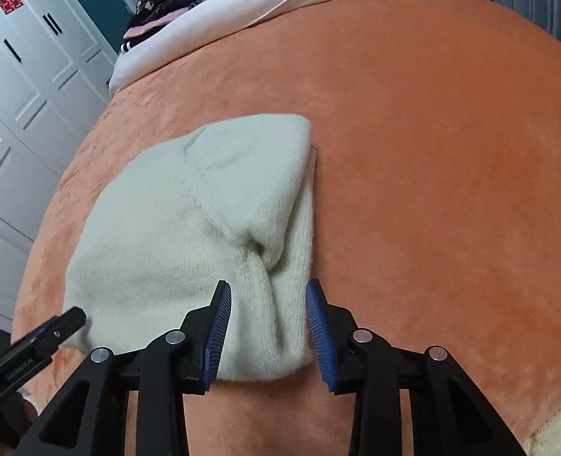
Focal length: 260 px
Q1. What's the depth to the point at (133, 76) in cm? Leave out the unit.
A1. 76.6

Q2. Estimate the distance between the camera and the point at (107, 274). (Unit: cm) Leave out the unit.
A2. 19.3

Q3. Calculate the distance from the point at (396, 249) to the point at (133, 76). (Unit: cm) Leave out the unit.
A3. 107.9

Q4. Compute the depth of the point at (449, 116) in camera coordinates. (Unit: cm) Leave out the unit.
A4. 22.7

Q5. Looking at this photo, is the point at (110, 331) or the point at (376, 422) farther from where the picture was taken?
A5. point at (110, 331)

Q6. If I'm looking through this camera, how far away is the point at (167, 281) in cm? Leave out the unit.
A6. 18.0

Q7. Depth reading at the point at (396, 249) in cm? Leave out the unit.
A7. 18.5

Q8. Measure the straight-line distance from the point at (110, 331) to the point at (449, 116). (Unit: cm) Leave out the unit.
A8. 41.1

